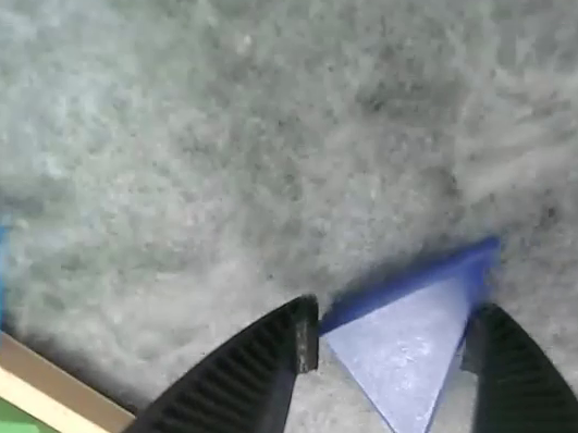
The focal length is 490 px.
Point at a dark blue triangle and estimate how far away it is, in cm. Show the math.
Location: (412, 347)
Edges: (336, 299), (458, 348)
Size in pixels = sqrt((458 - 336)^2 + (348 - 299)^2) = 131 px
Physical size ≈ 3.1 cm
Depth = focal length * physical size / size in pixels = 490 * 3.1 / 131 = 11.6 cm
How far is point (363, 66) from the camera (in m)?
0.094
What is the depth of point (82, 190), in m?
0.109
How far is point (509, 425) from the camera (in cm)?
8.3
